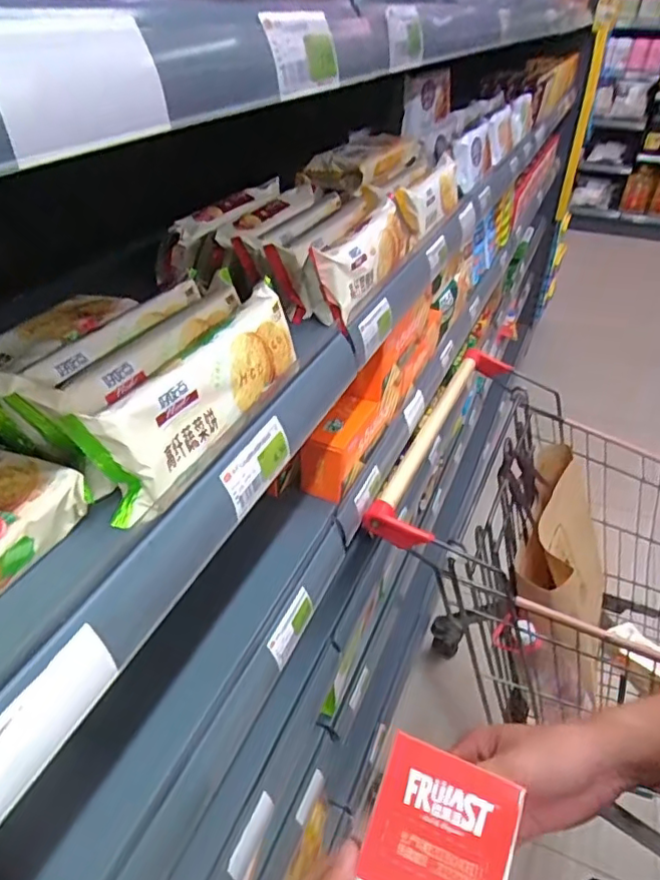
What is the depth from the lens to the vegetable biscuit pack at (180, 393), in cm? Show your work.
Edges: (95, 467), (291, 334)
Real size across the line of sight ≈ 16.2 cm
Apparent size = √((291 − 95)² + (467 − 334)²) = 237 px
Focal length ≈ 590 px
Depth = focal length × real size / apparent size = 590 × 16.2 / 237 = 40.3 cm
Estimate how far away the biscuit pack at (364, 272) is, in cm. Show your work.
Edges: (396, 205), (311, 302)
Real size across the line of sight ≈ 13.8 cm
Apparent size = √((396 − 311)² + (302 − 205)²) = 129 px
Depth = focal length × real size / apparent size = 590 × 13.8 / 129 = 63.1 cm
